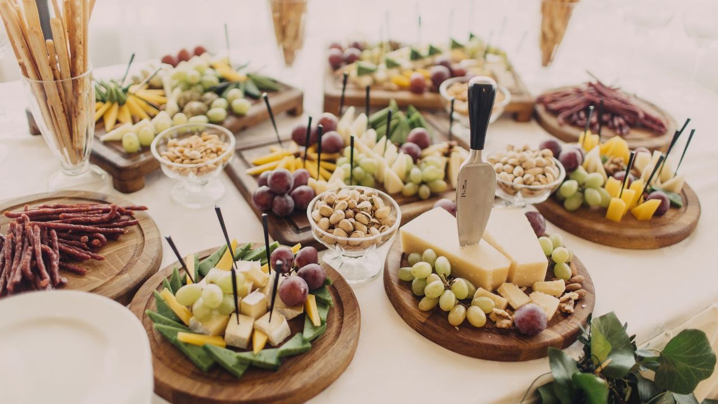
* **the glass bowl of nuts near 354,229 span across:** 5 inches
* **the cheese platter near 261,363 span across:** 10 inches
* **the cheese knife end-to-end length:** 9 inches
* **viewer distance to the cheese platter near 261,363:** 33 inches
